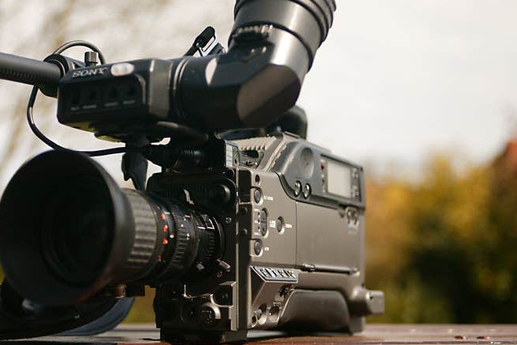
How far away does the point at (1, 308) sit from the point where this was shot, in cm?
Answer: 106.3 centimeters, roughly.
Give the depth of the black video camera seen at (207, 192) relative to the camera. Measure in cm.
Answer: The camera is 113.2 centimeters from the black video camera seen at (207, 192).
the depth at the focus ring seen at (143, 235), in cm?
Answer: I'd estimate 98.5 centimeters.
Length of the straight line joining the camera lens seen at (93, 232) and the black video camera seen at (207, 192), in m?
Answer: I'd say 0.154 meters.
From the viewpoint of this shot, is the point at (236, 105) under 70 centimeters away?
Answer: Nope.
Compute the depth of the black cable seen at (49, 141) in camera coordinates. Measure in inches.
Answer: Depth: 43.5 inches.
